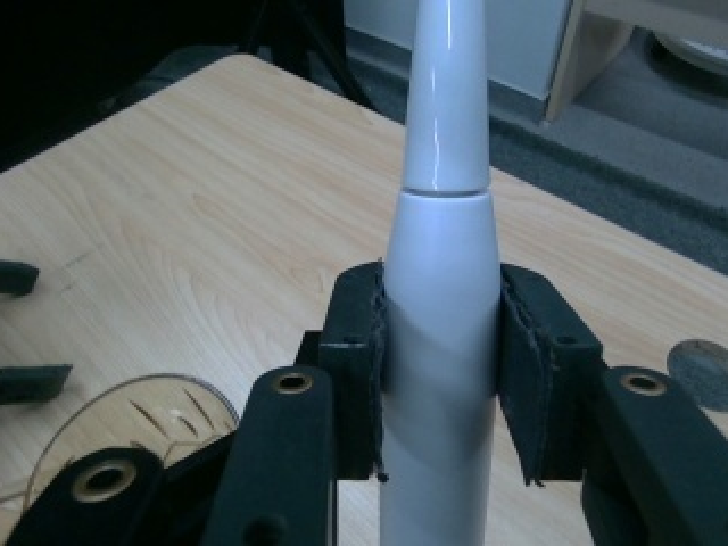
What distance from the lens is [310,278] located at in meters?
0.35

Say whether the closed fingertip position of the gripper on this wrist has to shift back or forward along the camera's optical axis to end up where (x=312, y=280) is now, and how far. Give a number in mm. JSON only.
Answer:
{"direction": "forward", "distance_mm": 243}

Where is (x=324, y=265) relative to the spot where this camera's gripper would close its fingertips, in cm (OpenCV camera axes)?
(-4.4, -1.4, 25.1)

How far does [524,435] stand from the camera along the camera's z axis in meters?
0.08

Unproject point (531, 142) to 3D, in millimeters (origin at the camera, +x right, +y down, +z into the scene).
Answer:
(467, -364, 1348)

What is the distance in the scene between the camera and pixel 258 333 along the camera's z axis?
33.1 cm

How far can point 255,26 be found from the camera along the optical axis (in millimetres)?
1344

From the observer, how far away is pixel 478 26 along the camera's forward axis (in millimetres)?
83

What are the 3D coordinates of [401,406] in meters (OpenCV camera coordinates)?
(0.007, 0.026, 0.095)

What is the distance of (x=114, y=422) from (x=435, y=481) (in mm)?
161

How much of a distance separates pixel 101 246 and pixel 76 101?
3.820 feet

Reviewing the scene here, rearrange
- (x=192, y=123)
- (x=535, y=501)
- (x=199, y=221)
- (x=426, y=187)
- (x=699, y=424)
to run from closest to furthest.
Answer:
(x=699, y=424)
(x=426, y=187)
(x=535, y=501)
(x=199, y=221)
(x=192, y=123)

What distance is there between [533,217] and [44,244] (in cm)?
37.9

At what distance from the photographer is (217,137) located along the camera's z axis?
465 millimetres

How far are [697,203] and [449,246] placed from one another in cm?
134.5

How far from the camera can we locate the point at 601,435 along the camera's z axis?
2.70 inches

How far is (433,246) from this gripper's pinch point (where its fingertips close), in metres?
0.03

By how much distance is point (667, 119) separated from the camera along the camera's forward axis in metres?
1.34

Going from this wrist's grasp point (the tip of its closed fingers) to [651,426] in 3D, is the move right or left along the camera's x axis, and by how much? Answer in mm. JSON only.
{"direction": "right", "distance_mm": 20}

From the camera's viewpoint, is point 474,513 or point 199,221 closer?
point 474,513

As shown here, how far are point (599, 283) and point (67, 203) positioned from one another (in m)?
0.42

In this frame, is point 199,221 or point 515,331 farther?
point 199,221

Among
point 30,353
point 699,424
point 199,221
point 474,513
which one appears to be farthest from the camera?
point 199,221

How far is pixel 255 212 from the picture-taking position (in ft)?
1.31

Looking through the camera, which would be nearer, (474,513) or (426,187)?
(426,187)

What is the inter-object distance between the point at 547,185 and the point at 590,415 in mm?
1268

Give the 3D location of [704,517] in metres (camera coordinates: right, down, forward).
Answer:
(0.034, 0.024, 0.046)
